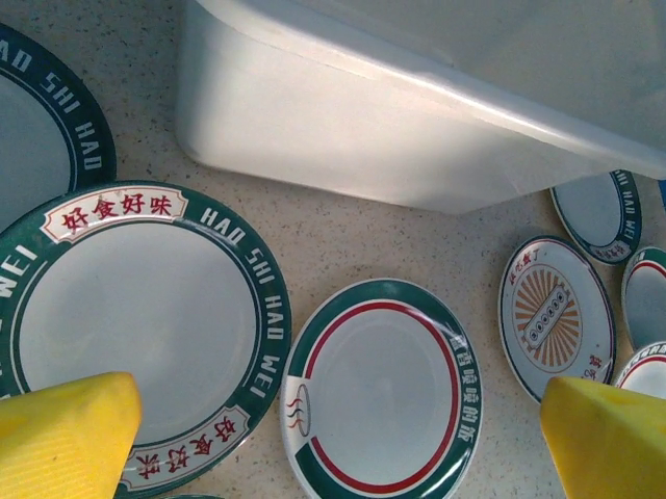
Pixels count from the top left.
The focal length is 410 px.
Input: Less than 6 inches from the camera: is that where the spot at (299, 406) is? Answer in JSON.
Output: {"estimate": false}
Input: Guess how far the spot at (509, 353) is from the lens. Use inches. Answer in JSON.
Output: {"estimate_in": 14.5}
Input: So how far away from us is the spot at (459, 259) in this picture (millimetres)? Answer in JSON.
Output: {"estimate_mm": 387}
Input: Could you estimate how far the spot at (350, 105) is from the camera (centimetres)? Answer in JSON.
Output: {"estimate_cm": 20.3}
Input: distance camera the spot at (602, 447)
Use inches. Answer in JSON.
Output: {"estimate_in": 2.9}
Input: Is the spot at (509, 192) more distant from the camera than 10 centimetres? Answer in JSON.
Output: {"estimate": true}
